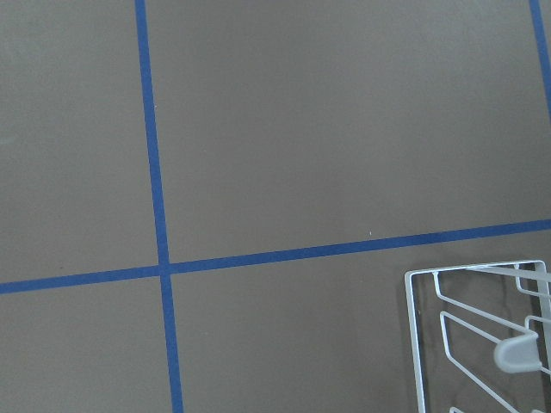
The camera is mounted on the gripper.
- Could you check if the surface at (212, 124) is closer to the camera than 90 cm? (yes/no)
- yes
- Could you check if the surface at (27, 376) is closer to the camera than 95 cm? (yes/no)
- yes
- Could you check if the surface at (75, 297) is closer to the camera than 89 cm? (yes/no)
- yes
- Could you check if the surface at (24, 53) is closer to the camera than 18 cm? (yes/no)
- no
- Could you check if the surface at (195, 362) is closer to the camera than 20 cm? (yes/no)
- no
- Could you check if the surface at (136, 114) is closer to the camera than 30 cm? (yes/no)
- no
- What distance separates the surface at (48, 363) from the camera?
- Roughly 38.1 cm.
